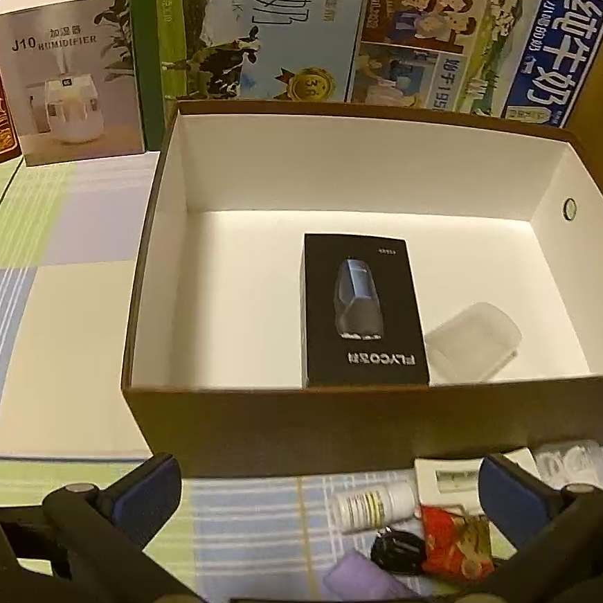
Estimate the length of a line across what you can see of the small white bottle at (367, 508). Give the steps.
Physical size ≈ 5.5 cm
Edge pixels: (331, 516), (419, 499)
Size in the image = √((419 − 331)² + (516 − 499)²) = 90 px
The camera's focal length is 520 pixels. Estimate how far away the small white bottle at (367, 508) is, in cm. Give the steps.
Distance = focal length × physical size ÷ size in the image = 520 × 5.5 ÷ 90 = 31.8 cm
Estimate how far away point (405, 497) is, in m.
0.30
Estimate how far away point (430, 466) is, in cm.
31.6
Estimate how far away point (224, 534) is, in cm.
30.0
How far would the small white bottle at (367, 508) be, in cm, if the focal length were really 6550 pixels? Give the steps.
Distance = focal length × physical size ÷ size in the image = 6550 × 5.5 ÷ 90 = 400.3 cm
